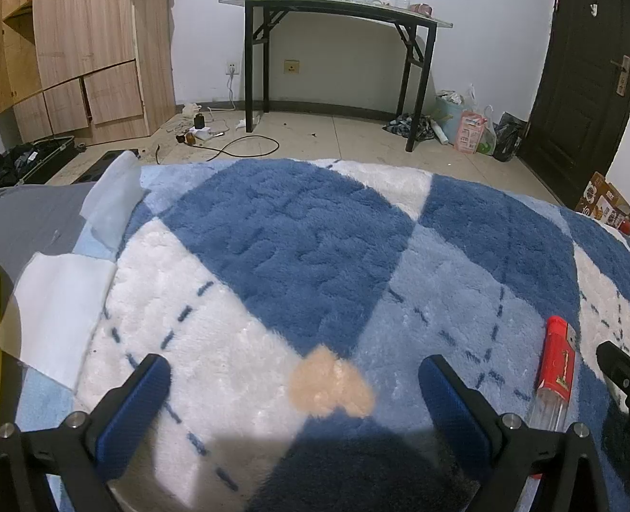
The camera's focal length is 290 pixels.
the blue-and-white plush blanket at (287, 246) depth = 14.3 cm
est. distance the spot at pixel (154, 65) to the spot at pixel (90, 399) = 169.9 cm
the spot at pixel (251, 249) camera range = 14.1 cm
